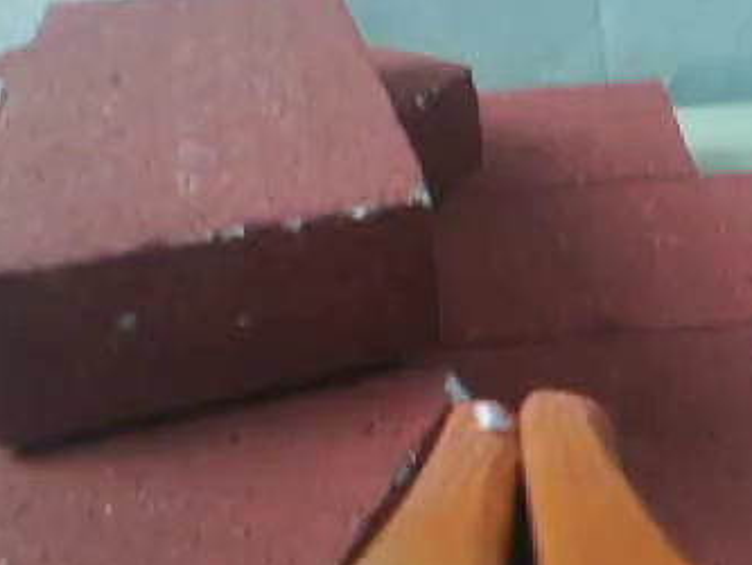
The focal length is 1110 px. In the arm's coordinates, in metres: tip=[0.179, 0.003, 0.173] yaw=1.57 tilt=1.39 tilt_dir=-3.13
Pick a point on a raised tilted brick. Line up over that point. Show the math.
Raised tilted brick: at (195, 197)
Spot straight below the gripper: below the image
Error right in the image ≈ -0.091 m
Error up in the image ≈ 0.167 m
Image right, in the arm's axes = (cos(yaw), sin(yaw)) = (cos(1.57), sin(1.57)) = (0.001, 1.000)
Image up, in the arm's axes = (-sin(yaw), cos(yaw)) = (-1.000, 0.001)
Move = error right × image right + error up × image up = -0.091 × (0.001, 1.000) + 0.167 × (-1.000, 0.001) = (-0.167, -0.091) m
New position = tip + move = (0.179, 0.003) + (-0.167, -0.091) = (0.012, -0.088) m
Length of the move = √((-0.167)² + (-0.091)²) = 0.190 m
Lined up already (within 0.02 m)? 0.190 ≥ 0.02, so no
